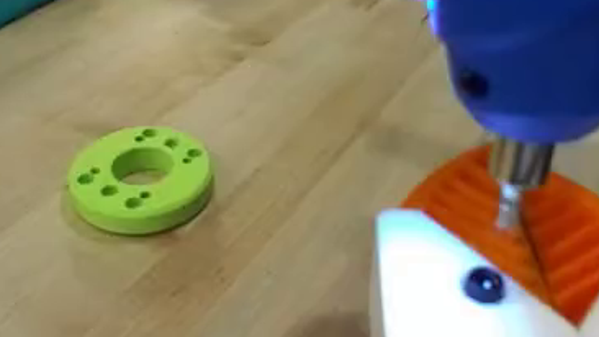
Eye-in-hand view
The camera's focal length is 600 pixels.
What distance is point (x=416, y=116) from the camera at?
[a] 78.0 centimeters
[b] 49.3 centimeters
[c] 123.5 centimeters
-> b
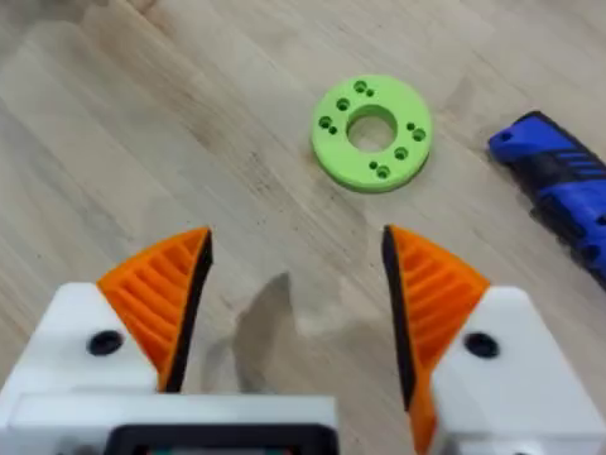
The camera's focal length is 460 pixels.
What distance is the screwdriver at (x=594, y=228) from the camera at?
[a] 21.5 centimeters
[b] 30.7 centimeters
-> b
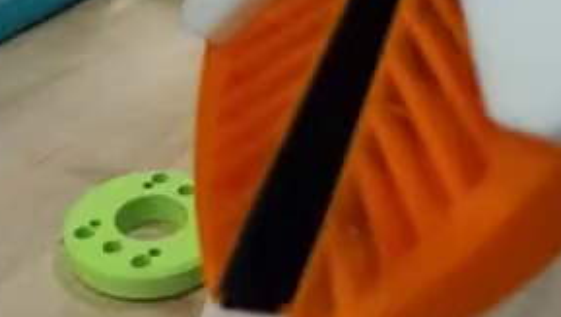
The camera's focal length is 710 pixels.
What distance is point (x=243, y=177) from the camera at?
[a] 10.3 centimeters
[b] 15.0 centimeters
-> b
